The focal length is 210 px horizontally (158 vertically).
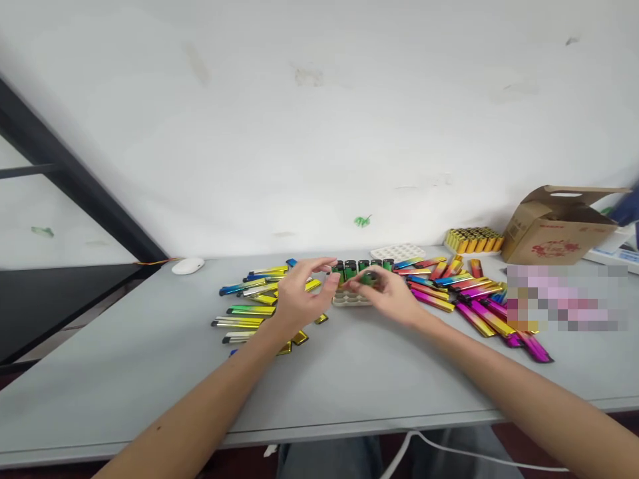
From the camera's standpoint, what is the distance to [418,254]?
47.7 centimetres

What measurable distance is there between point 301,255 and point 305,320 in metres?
0.29

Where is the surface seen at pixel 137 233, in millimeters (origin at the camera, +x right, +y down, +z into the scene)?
(-395, -18, 563)

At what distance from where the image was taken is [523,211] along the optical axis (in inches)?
14.45

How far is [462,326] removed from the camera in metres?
0.29

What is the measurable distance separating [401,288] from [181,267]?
49.3 centimetres

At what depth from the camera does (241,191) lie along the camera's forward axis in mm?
564

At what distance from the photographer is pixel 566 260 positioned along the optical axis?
14.03 inches

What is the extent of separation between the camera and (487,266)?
0.41 meters

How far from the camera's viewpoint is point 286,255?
1.829 feet

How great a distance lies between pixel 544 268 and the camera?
44.1 cm

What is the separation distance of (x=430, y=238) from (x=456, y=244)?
67 millimetres

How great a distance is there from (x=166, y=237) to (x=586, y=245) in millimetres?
938

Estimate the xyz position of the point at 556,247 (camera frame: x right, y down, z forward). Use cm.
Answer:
(47.6, 2.2, 34.4)

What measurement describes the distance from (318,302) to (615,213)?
0.76 metres

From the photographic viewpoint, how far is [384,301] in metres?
0.26

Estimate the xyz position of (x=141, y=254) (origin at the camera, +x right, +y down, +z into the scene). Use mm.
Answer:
(-413, 48, 601)

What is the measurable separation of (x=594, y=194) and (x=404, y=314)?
489 millimetres
